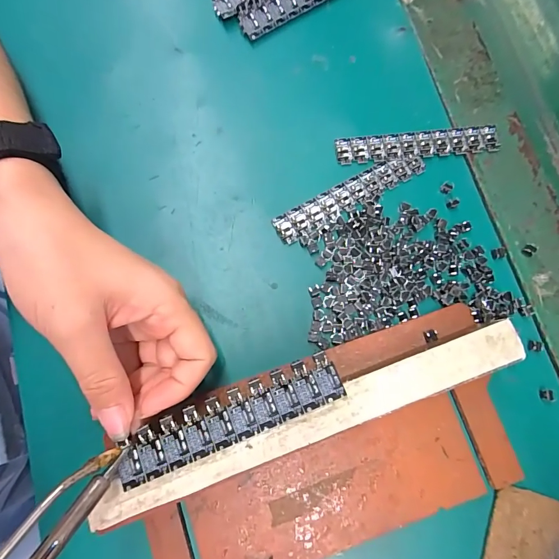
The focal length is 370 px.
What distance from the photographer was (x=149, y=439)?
6.66 inches

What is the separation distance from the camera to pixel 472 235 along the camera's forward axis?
0.766 ft

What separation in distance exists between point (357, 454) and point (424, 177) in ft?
0.583

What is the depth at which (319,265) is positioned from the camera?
22.8 cm

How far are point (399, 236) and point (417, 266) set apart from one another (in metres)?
0.022

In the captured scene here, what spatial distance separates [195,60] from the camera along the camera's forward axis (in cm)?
26.0

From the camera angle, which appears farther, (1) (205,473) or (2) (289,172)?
(2) (289,172)

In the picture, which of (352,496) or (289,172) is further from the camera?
(289,172)

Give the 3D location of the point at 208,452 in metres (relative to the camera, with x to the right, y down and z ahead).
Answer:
(-0.033, 0.079, 0.169)

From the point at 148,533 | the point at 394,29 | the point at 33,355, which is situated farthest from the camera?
the point at 394,29

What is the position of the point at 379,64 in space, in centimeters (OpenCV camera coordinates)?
(7.1, -15.3, 26.2)

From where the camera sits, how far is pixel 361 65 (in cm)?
26.3

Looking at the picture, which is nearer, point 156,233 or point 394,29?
point 156,233

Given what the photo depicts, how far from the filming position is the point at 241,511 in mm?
195

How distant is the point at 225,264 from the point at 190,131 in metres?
0.094

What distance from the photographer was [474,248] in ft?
0.759

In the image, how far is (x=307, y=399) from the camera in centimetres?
17.5

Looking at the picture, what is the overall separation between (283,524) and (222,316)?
0.381 ft

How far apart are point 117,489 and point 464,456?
17.9cm

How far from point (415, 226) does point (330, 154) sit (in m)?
0.073

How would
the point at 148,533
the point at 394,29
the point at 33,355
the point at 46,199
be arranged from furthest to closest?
the point at 394,29 → the point at 33,355 → the point at 148,533 → the point at 46,199

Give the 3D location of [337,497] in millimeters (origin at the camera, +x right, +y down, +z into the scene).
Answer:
(31, 117, 197)

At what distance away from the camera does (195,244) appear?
0.232 metres
